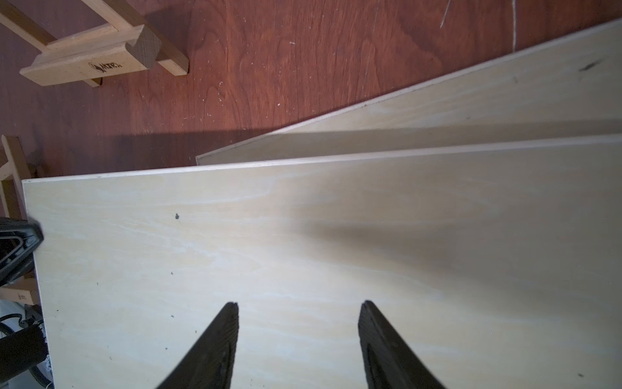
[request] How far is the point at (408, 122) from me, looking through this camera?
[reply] The camera is 13.7 centimetres from the point at (408, 122).
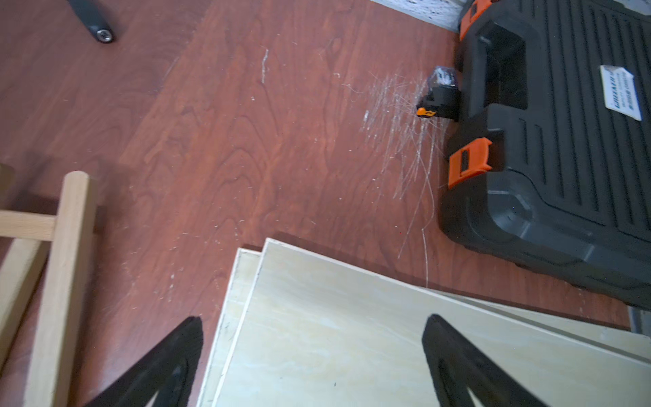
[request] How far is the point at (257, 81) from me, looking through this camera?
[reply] The camera is 28.5 centimetres from the point at (257, 81).
